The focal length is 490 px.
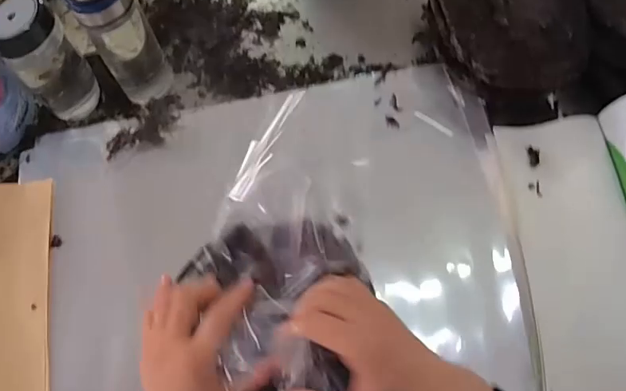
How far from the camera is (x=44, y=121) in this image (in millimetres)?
545

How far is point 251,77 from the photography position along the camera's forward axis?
573mm

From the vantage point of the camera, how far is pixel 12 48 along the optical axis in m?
0.402

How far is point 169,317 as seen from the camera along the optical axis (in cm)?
34.4

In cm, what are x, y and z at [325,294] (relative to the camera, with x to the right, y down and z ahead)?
(1.0, 7.1, 35.2)

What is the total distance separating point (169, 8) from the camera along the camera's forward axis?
1.978ft

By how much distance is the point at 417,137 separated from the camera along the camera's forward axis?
0.551 metres

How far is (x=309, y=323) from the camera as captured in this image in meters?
0.338

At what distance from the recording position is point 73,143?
540 mm

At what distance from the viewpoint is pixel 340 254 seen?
395mm
